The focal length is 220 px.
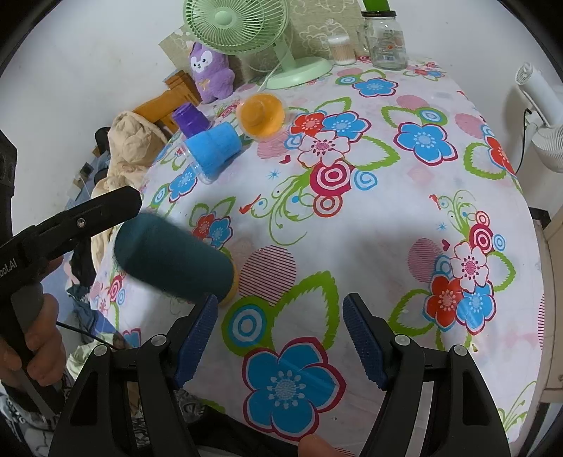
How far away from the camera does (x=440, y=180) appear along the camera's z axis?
16.8 centimetres

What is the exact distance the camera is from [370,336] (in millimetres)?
77

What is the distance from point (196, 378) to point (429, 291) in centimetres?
22.3

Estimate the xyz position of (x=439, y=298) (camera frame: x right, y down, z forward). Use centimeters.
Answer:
(12.2, 4.4, 12.8)

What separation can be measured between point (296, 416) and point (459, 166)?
0.284m

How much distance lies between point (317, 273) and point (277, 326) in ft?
0.184

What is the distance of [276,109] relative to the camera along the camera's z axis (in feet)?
0.936

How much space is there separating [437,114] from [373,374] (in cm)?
32.7

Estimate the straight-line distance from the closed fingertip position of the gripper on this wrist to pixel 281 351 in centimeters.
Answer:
6.0

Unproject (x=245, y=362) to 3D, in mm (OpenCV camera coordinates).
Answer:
(-30, 105, 164)

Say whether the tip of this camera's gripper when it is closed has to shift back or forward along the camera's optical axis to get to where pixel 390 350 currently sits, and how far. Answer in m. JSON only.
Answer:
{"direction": "back", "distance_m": 0.062}

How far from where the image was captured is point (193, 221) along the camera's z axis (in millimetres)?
278

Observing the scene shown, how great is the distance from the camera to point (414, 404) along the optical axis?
0.131 feet

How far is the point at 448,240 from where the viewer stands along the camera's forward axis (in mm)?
143

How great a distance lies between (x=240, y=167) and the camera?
0.959 ft

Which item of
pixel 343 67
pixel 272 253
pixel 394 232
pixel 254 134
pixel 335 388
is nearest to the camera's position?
pixel 335 388

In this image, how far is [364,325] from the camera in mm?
83

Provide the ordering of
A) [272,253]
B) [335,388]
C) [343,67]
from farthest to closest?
[343,67], [272,253], [335,388]

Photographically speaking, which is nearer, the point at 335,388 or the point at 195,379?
the point at 335,388

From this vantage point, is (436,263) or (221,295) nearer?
(436,263)

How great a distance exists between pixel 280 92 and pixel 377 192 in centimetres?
34.5

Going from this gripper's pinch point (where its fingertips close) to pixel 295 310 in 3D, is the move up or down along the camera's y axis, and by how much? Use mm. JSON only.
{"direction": "down", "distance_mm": 21}

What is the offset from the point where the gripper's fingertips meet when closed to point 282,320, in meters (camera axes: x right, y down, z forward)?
(0.001, 0.030, 0.042)

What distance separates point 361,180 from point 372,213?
1.61 inches

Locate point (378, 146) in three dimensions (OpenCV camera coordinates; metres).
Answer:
(0.115, -0.109, 0.216)

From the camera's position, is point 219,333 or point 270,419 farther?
point 219,333

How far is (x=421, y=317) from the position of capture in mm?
128
